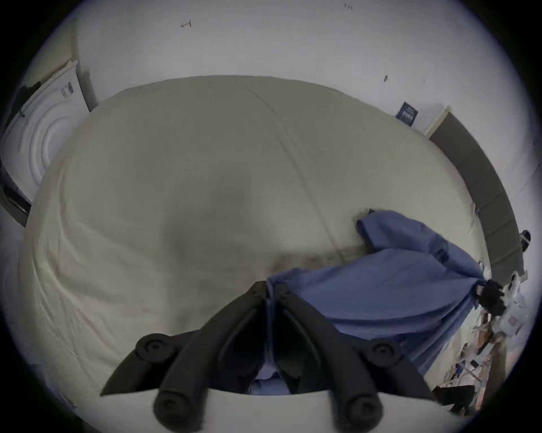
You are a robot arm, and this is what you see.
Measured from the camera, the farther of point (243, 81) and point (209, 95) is point (243, 81).
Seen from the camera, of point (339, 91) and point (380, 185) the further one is point (339, 91).
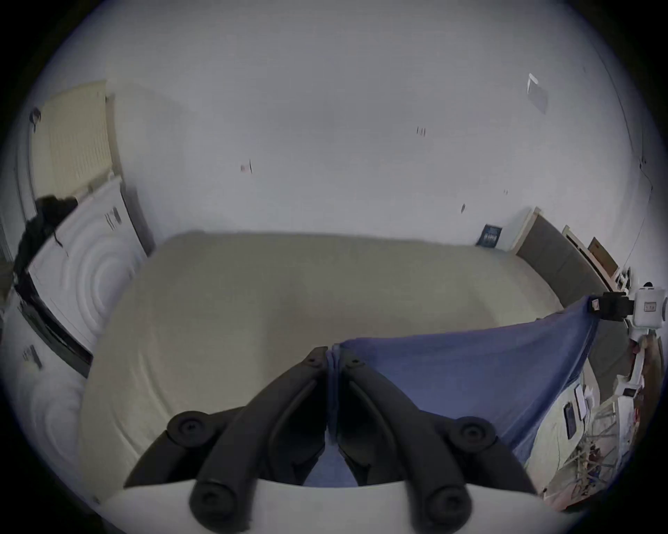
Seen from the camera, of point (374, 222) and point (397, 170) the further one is point (374, 222).
